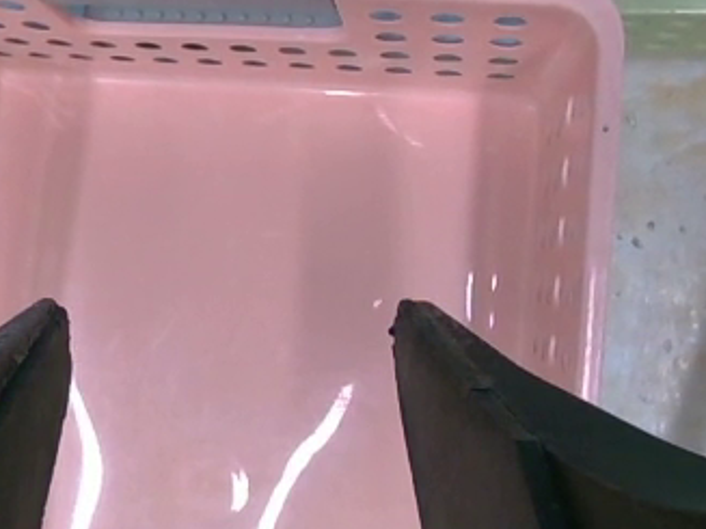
3D dist the point at (201, 223) to the point at (270, 143): 36mm
the pink tray seen at (279, 219) observed depth: 281mm
